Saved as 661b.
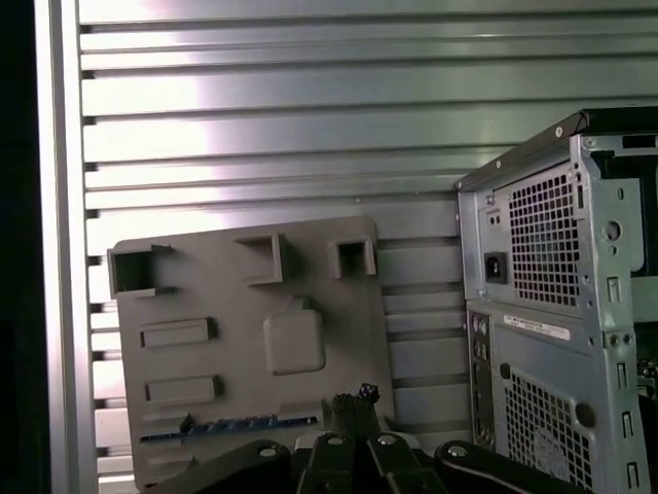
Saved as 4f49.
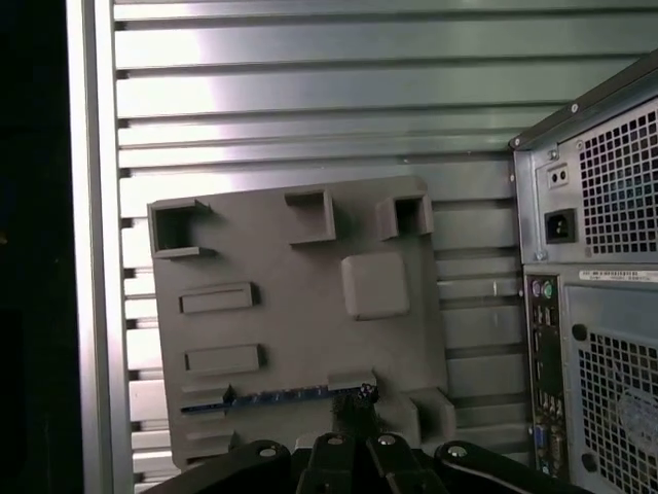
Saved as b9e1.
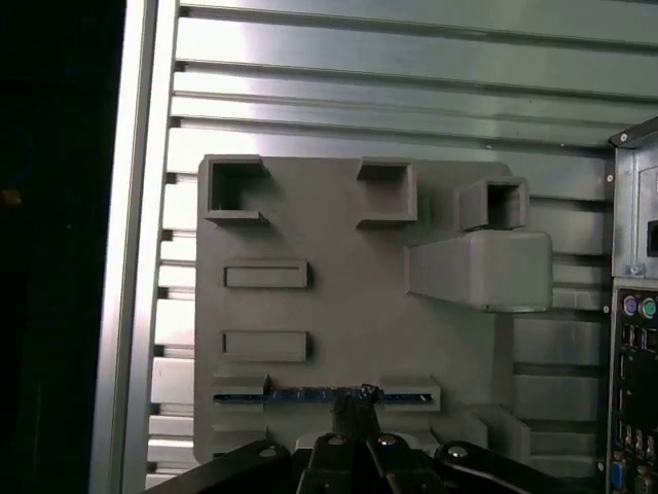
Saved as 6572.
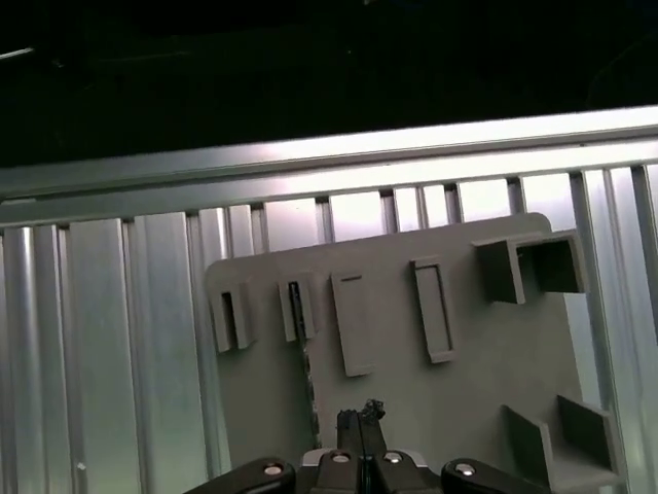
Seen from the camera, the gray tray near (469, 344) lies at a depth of 23.7 cm.
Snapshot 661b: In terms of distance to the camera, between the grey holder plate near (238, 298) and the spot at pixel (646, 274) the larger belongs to the grey holder plate near (238, 298).
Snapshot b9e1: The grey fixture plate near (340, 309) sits 27.6 cm from the camera.
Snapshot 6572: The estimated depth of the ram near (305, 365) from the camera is 23.3 cm.
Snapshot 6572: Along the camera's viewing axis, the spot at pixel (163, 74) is 96.9 cm out.
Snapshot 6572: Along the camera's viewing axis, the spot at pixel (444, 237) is 24.1 cm out.
